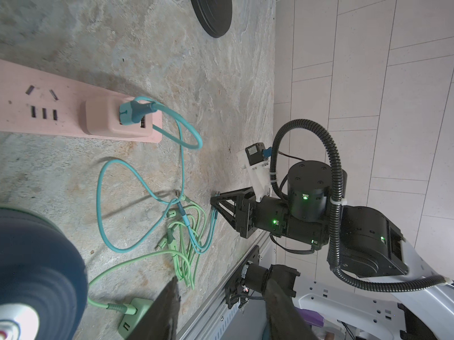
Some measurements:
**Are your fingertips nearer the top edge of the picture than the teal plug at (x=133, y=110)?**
No

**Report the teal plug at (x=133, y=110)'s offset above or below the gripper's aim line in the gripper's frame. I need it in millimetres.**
Up by 68 millimetres

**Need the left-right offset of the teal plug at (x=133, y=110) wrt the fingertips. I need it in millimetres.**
Left by 62 millimetres

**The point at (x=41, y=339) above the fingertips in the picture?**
No

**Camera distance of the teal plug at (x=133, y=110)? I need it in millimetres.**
132 millimetres

